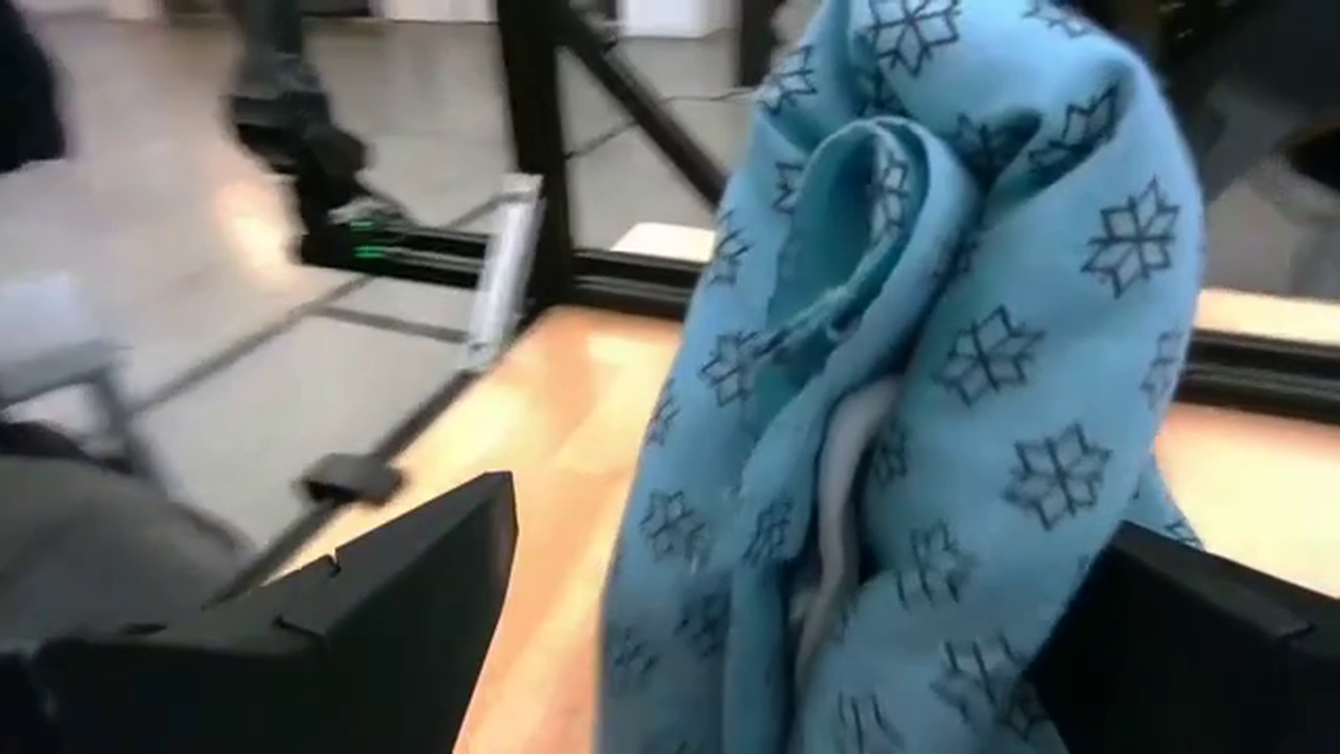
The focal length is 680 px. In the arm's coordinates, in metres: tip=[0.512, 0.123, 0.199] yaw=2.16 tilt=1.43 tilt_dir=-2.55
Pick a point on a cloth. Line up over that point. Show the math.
Cloth: at (943, 357)
Going straight down, the gripper lands at: (738, 494)
Offset right in the picture ≈ 0.019 m
Offset up in the picture ≈ -0.022 m (measured parallel to the ground, though from here the point appears above the landing spot)
Picture right, in the arm's axes = (cos(yaw), sin(yaw)) = (cos(2.16), sin(2.16)) = (-0.556, 0.831)
Picture up, in the arm's axes = (-sin(yaw), cos(yaw)) = (-0.831, -0.556)
Move = offset right × picture right + offset up × picture up = 0.019 × (-0.556, 0.831) + (-0.022) × (-0.831, -0.556) = (0.008, 0.028) m
Target = tip + move = (0.512, 0.123) + (0.008, 0.028) = (0.520, 0.151) m
Length of the move = √(0.008² + 0.028²) = 0.029 m
Lined up before the move (within 0.02 m)? 0.029 ≥ 0.02, so no
